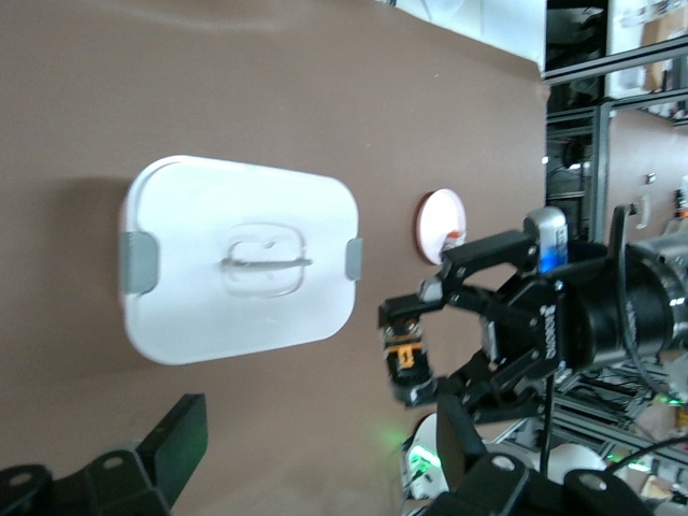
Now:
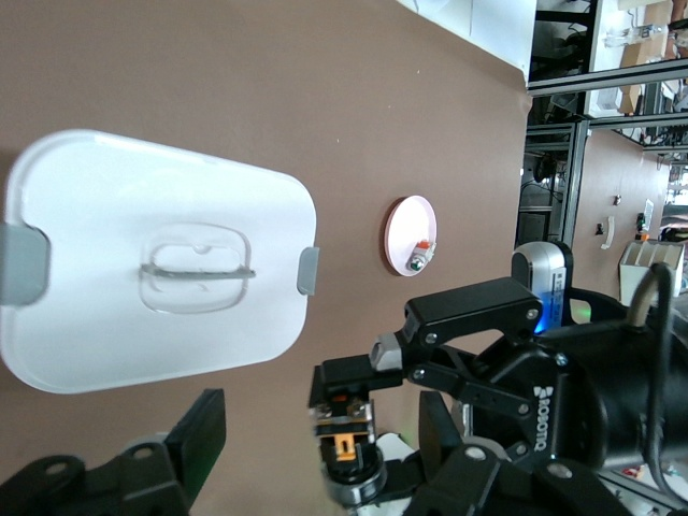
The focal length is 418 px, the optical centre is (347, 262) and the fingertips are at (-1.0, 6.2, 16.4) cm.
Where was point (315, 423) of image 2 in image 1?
[383, 341]
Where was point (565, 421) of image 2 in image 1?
[567, 333]
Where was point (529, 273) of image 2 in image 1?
[536, 231]
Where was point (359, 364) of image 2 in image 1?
[411, 300]
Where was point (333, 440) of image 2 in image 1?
[397, 353]
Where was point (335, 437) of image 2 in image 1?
[398, 350]
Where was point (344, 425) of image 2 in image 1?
[404, 341]
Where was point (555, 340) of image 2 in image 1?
[555, 274]
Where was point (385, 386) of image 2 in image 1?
[431, 310]
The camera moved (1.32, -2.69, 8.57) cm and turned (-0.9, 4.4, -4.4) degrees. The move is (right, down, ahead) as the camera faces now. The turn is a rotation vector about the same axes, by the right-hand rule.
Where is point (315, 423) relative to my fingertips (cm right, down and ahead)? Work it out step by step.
Same point in image 1: (383, 341)
Lens distortion: small
Corrected for the turn = (383, 341) rotated by (0.9, -4.4, 4.4) degrees = (345, 335)
Disparity in y = 335 − 423 = -88 px
Pixels from centre = 335 − 262 = 73 px
Depth = (focal length × move down − pixels from centre × move ahead) ÷ disparity = (418 × (-2.69) − 73 × 8.57) ÷ (-88) = (-1124.42 − 625.61) ÷ (-88) = -1750.03 ÷ (-88) = 19.9 cm
Right of the camera = (x − centre x) × depth ÷ focal length = (315 − 347) × 19.9 ÷ 418 = -1.5 cm
Down from the camera = (y − centre y) × depth ÷ focal length = (423 − 262) × 19.9 ÷ 418 = 7.7 cm
Offset = (right, down, depth) − fingertips = (-1.5, 7.7, 19.9) − (-1.0, 6.2, 16.4) = (-0.5, 1.5, 3.5) cm
If I closed now, would that point be between the fingertips? no
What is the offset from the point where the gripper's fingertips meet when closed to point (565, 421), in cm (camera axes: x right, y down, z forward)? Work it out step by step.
Same point in image 1: (567, 333)
Lens distortion: small
Corrected for the turn = (567, 333) rotated by (0.9, -4.4, 4.4) degrees = (521, 339)
Disparity in y = 339 − 421 = -82 px
Pixels from centre = 339 − 262 = 77 px
Depth = (focal length × move down − pixels from centre × move ahead) ÷ disparity = (418 × (-2.69) − 77 × 8.57) ÷ (-82) = (-1124.42 − 659.89) ÷ (-82) = -1784.31 ÷ (-82) = 21.8 cm
Right of the camera ≈ 11.6 cm
Down from the camera ≈ 8.4 cm
Offset = (right, down, depth) − fingertips = (11.6, 8.4, 21.8) − (-1.0, 6.2, 16.4) = (12.6, 2.2, 5.4) cm
If I closed now, would that point be between the fingertips? no
